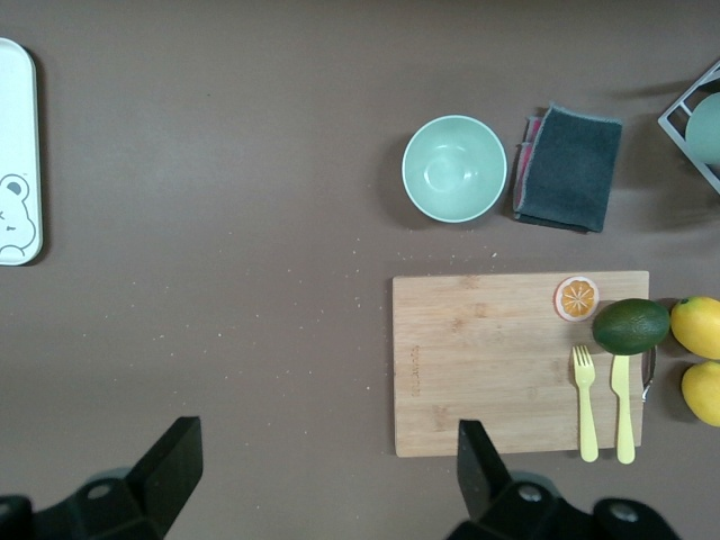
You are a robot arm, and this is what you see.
Pixel x=608, y=452 lies at roughly 59 centimeters from the camera.
Measured from the camera, pixel x=560, y=316 is 55 centimeters away.
Of pixel x=570, y=140 and pixel x=145, y=480, the shallower in depth is pixel x=145, y=480.
In camera coordinates, pixel x=559, y=32 has a depth of 53 centimeters.
From the lens, pixel x=122, y=278 is about 55 centimeters away.
